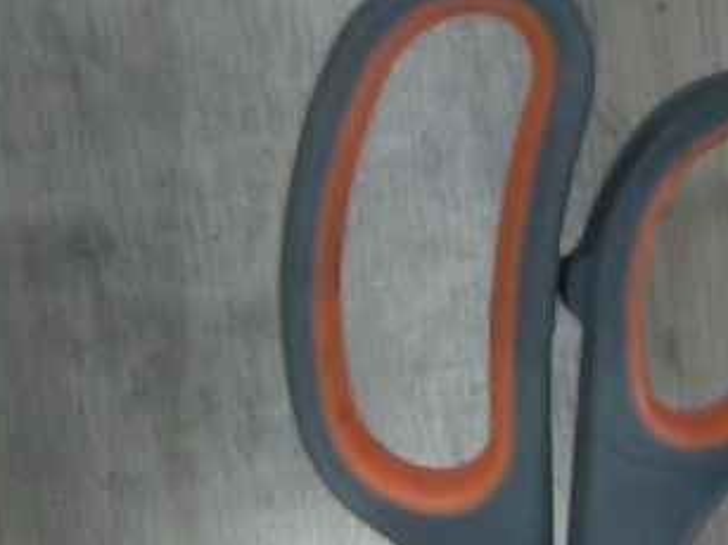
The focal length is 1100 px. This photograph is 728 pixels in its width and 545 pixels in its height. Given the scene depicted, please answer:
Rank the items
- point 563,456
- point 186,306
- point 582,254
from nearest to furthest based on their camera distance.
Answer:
point 582,254 < point 563,456 < point 186,306

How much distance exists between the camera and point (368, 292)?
0.226 m

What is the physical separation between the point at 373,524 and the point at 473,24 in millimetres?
110

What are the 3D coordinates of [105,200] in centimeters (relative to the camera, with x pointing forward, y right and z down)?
(21.9, -5.0, -1.4)

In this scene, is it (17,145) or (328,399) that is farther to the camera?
(17,145)

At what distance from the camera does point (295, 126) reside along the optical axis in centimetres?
21.9

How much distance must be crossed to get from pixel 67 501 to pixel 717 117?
156 millimetres

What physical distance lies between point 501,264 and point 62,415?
0.120 meters

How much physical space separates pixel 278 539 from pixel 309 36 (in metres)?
0.103

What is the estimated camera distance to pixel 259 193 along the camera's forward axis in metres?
0.221

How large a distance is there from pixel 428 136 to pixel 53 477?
0.102m

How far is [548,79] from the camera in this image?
13.3 cm

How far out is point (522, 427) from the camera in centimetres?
14.0

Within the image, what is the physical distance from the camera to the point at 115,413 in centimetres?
22.6

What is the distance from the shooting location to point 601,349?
0.447 feet

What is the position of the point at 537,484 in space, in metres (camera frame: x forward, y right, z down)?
(0.141, 0.022, 0.027)

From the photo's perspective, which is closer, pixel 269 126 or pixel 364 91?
pixel 364 91

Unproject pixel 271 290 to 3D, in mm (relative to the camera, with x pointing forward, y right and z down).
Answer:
(224, -18, 4)

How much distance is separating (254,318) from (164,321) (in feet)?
0.058

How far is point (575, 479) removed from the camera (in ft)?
0.462

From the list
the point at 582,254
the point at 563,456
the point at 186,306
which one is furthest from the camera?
the point at 186,306

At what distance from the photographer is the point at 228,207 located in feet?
0.724

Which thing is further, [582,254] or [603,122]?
[603,122]
